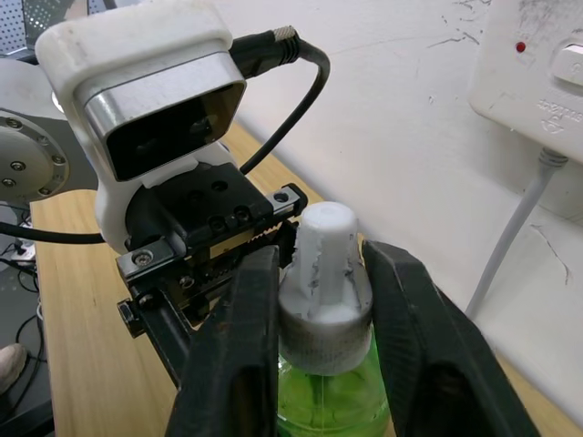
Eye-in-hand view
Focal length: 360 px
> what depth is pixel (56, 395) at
9.4 inches
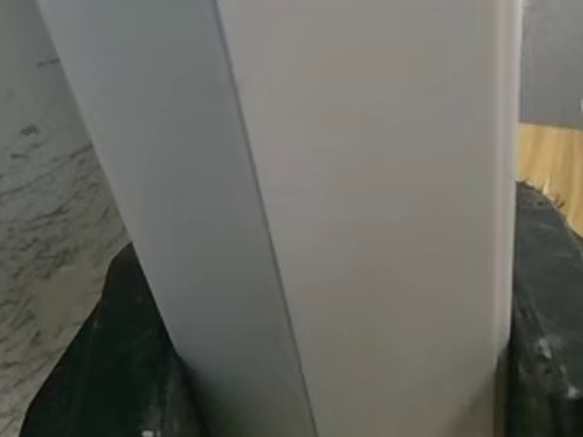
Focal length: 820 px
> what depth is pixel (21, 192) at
3.6 inches
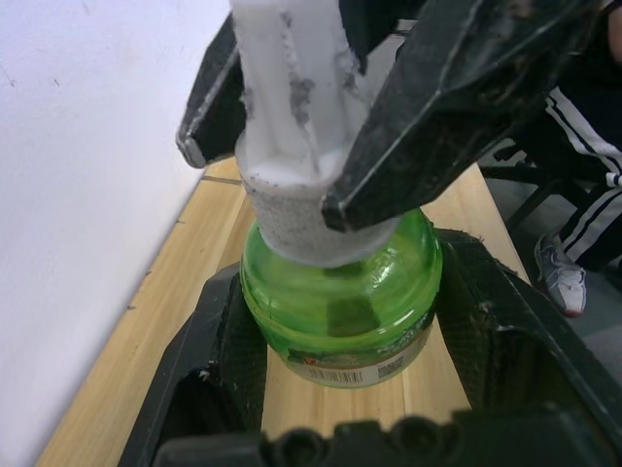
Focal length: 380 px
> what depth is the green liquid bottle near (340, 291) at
2.6 inches
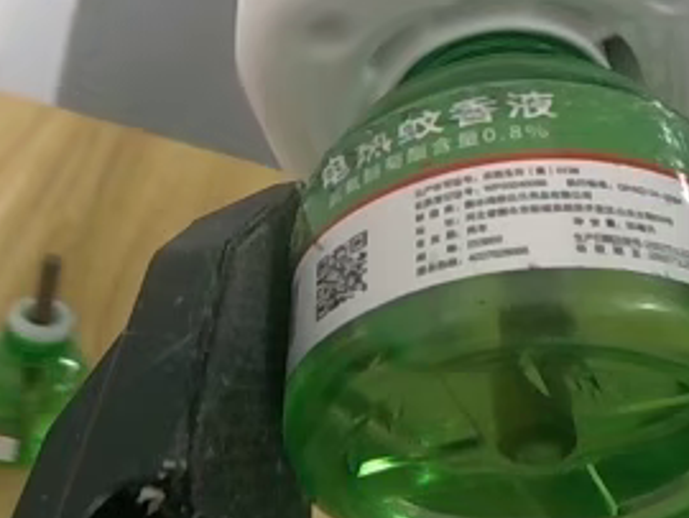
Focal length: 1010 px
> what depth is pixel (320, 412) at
3.1 inches
